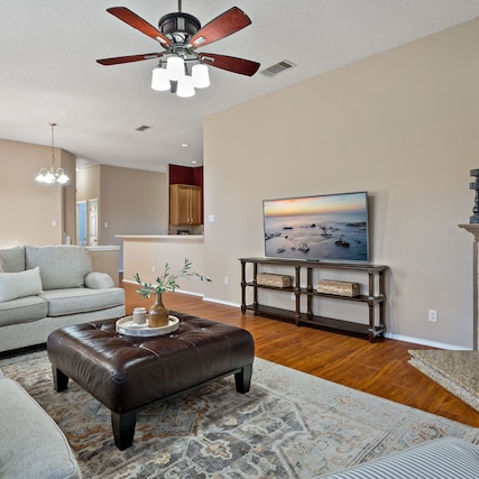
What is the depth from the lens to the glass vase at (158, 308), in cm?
237.1
